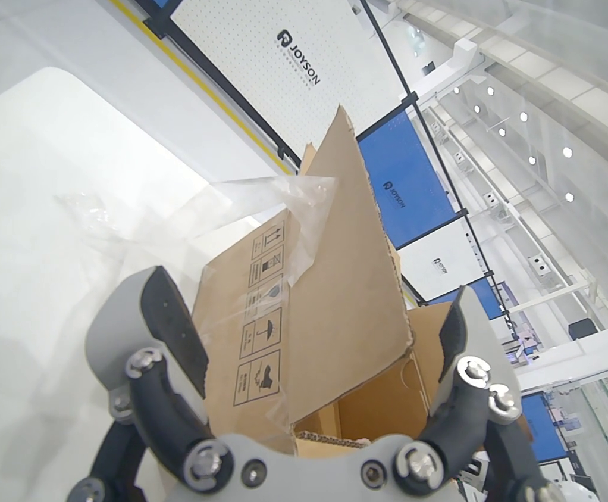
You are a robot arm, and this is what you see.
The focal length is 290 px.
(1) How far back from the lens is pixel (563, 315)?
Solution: 484.1 cm
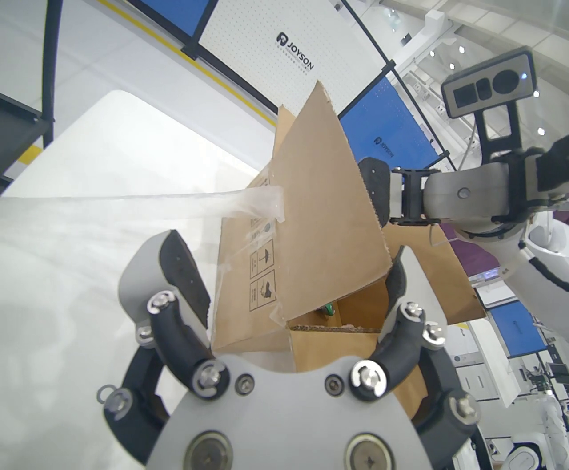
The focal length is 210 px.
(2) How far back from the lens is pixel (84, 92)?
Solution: 98.7 cm
